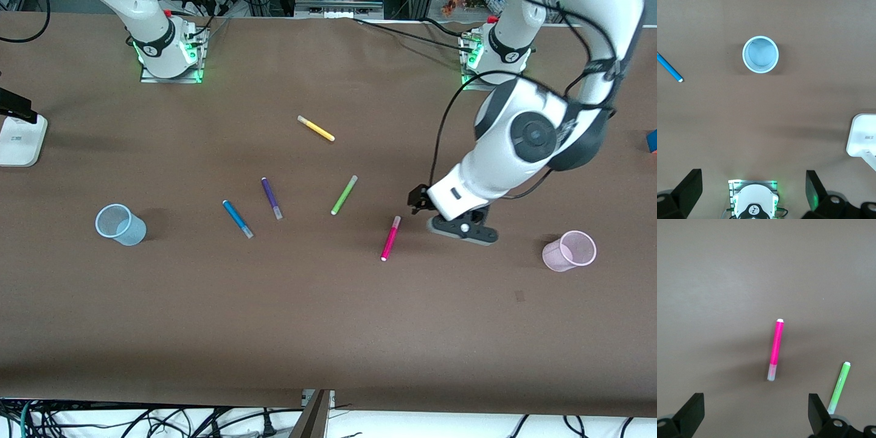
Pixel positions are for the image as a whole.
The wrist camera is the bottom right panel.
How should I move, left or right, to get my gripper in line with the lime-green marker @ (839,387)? right
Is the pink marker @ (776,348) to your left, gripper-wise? no
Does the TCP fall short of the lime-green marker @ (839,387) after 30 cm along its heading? no
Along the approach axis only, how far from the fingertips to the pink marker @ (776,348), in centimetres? approx. 20.6 cm
